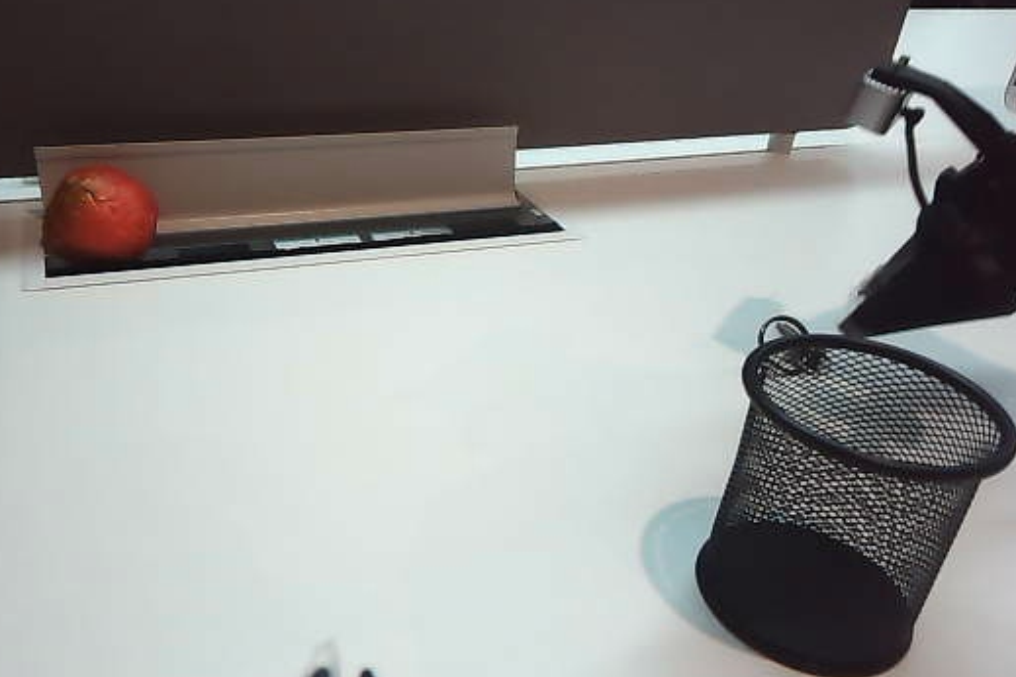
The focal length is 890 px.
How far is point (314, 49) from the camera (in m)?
0.676
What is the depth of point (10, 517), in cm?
37.6
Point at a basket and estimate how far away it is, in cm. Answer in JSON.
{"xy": [858, 476], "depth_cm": 28.4}
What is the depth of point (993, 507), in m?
0.418
